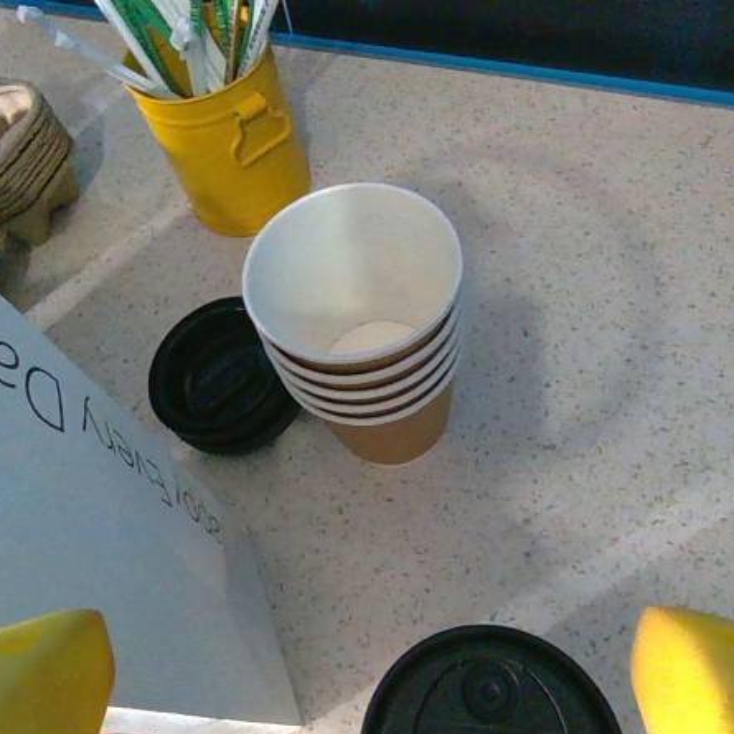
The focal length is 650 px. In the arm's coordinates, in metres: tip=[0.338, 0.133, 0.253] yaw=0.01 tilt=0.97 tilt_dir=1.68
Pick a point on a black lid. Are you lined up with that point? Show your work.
Black lid: at (484, 708)
Spot straight below the gripper: (433, 708)
Error right in the picture ≈ 0.016 m
Error up in the picture ≈ 0.000 m
Picture right, in the arm's axes = (cos(yaw), sin(yaw)) = (cos(0.01), sin(0.01)) = (1.000, 0.010)
Picture up, in the arm's axes = (-sin(yaw), cos(yaw)) = (-0.010, 1.000)
Move = error right · picture right + error up · picture up = 0.016 · (1.000, 0.010) + 0.000 · (-0.010, 1.000) = (0.016, 0.000) m
Target = tip + move = (0.338, 0.133) + (0.016, 0.000) = (0.354, 0.133) m
Distance to move = √(0.016² + 0.000²) = 0.016 m
Lined up (within 0.02 m)? 0.016 < 0.02, so yes
